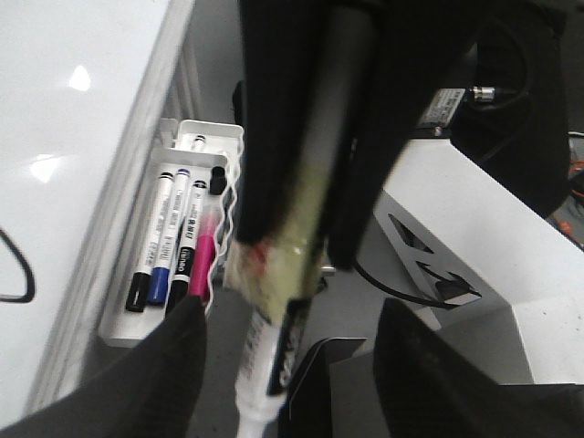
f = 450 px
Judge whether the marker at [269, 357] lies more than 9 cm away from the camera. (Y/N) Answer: Y
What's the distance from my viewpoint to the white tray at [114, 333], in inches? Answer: 14.5
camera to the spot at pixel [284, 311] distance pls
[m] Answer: 0.122
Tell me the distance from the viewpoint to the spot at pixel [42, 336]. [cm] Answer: 21.0
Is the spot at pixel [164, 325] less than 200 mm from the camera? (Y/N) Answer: Y
